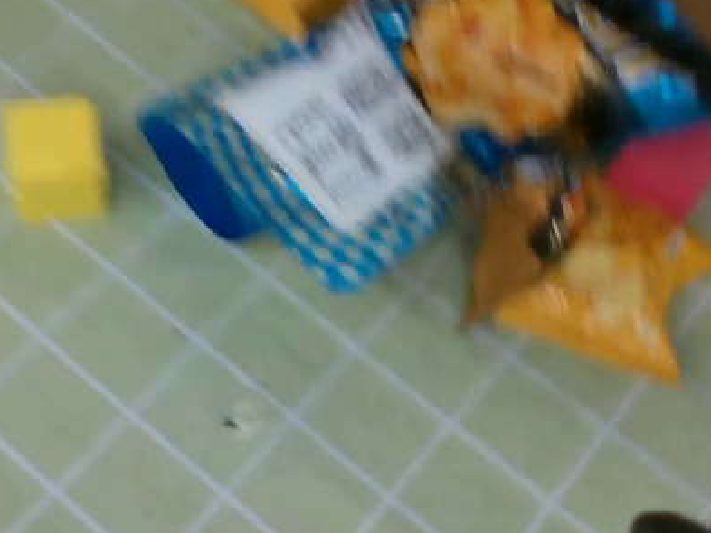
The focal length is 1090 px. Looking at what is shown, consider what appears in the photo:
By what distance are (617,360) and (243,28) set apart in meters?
0.224

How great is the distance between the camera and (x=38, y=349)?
0.421 metres

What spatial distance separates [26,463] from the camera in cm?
40.1

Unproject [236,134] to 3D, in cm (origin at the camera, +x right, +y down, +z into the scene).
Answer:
(-4.6, -5.2, 42.6)

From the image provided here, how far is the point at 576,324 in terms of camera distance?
0.454 metres

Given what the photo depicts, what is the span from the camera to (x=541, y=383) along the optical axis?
1.501 ft

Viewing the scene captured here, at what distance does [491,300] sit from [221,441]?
0.125 meters

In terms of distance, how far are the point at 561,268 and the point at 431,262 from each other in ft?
0.178

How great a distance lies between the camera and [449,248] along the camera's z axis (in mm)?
479

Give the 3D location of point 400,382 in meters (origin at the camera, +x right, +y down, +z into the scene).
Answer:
(0.018, 0.047, 0.445)

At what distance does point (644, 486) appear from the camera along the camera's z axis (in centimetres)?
44.5

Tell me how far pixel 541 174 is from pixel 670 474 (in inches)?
5.21

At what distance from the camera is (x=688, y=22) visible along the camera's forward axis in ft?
1.652

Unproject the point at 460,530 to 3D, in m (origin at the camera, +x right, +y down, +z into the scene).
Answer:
(0.040, 0.101, 0.422)

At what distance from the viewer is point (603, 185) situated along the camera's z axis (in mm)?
489

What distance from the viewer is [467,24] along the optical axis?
0.463 meters

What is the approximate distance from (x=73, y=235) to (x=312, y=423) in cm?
12.5

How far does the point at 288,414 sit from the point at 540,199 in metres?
0.137
